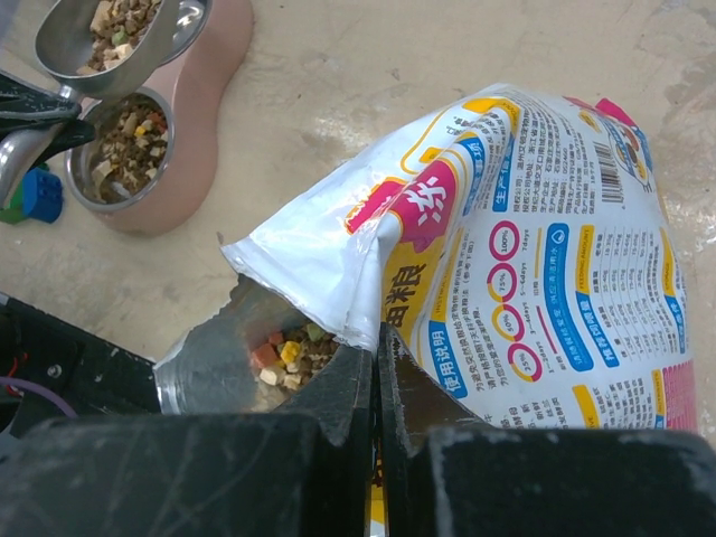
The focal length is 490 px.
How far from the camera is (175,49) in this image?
1.675 feet

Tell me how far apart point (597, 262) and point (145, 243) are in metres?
0.456

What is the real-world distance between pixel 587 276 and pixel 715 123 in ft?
0.851

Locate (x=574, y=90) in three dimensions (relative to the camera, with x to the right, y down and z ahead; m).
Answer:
(0.189, -0.156, 0.415)

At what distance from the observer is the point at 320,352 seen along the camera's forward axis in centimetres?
31.0

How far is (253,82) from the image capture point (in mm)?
526

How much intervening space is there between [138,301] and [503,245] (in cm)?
43.4

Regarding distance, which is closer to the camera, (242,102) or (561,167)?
(561,167)

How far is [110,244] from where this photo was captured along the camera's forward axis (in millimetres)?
546

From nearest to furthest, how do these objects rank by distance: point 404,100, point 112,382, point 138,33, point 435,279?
point 435,279, point 138,33, point 404,100, point 112,382

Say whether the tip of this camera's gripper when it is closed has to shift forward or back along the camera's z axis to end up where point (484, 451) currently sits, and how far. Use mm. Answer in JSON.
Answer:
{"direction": "back", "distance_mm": 116}

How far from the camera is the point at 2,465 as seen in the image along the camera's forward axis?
1.721 ft

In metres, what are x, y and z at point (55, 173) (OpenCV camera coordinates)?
(-0.359, -0.112, 0.591)

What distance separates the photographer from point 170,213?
50.4 centimetres

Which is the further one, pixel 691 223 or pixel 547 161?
pixel 691 223

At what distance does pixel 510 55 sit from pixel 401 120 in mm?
115

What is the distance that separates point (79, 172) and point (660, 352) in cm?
54.8

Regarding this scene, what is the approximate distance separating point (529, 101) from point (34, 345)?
1.818ft

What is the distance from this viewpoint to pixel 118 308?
1.725 feet

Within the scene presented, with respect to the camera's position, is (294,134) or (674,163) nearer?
(674,163)

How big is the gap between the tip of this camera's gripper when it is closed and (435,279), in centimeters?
4.5

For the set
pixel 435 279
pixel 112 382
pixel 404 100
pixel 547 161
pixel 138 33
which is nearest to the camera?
pixel 435 279

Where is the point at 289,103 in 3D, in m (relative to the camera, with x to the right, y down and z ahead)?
(-0.070, -0.170, 0.506)

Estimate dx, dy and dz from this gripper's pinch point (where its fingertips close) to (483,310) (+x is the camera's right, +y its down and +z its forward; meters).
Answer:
(0.045, -0.011, 0.044)

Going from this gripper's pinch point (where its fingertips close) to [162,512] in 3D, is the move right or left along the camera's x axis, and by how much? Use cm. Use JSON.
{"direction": "left", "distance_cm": 1.7}

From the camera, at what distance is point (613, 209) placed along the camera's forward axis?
241mm

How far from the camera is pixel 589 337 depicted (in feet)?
0.716
